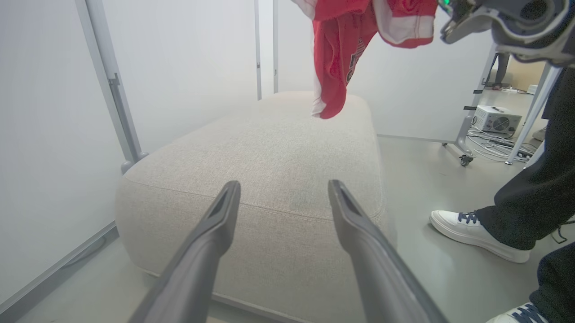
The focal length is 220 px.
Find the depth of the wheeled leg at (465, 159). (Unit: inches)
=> 43.8 inches
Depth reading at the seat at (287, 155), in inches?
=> 16.8 inches
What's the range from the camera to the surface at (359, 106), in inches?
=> 36.4 inches
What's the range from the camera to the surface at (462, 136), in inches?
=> 46.6 inches
